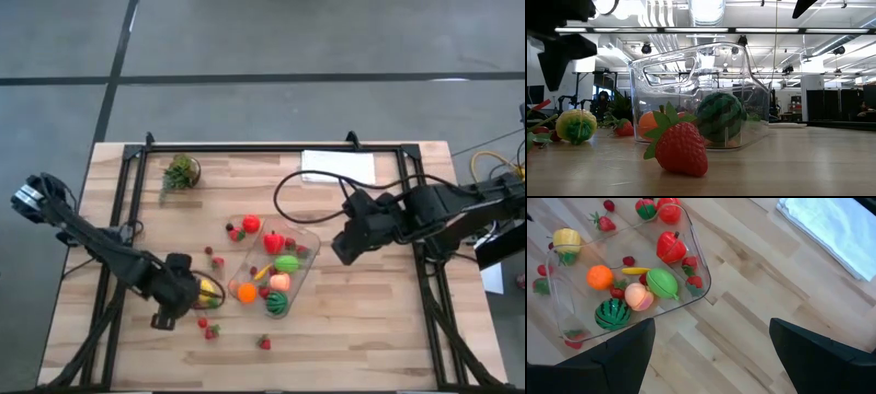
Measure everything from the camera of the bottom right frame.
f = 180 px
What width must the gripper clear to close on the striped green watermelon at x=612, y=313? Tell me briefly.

Width-wise, the striped green watermelon at x=612, y=313 comes in at 2.5 in.

